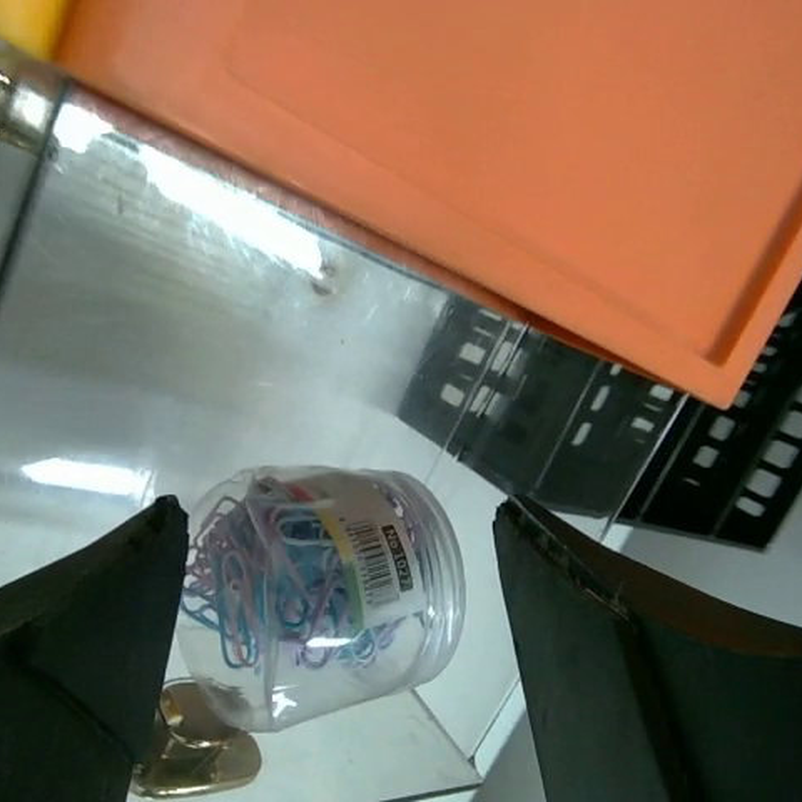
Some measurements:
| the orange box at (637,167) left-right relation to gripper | Right. |
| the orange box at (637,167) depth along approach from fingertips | 0.025 m. |
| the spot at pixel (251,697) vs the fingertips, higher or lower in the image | Lower. |
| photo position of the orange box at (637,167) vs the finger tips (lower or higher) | Higher. |
